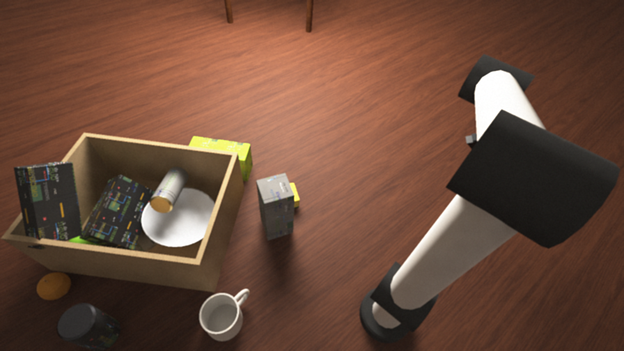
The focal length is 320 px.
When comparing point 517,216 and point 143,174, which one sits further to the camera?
point 143,174

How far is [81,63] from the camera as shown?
1257 millimetres

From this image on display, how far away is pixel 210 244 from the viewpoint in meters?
0.679

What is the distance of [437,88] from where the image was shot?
1.313 meters

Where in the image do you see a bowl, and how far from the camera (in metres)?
[180,219], 0.832 metres

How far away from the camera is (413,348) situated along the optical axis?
712 millimetres

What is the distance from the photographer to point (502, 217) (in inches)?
11.17

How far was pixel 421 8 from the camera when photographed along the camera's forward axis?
176.2 cm

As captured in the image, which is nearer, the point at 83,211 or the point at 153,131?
the point at 83,211

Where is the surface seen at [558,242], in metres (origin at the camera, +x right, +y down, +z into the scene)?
(0.201, 0.055, 0.259)

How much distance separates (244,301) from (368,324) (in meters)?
0.285

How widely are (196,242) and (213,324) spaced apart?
0.697ft

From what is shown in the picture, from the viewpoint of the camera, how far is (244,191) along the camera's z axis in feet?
3.063

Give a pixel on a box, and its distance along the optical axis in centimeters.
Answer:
(49, 201), 64.5 centimeters

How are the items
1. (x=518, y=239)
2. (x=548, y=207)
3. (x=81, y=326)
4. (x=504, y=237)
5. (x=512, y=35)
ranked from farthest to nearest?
(x=512, y=35)
(x=518, y=239)
(x=81, y=326)
(x=504, y=237)
(x=548, y=207)

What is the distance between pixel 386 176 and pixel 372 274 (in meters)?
0.332

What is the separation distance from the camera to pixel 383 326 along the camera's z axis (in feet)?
2.298

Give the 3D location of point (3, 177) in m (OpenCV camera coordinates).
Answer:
(-0.888, 0.007, 0.912)

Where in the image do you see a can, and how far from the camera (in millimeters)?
(169,190), 766 millimeters

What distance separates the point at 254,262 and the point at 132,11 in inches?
56.69
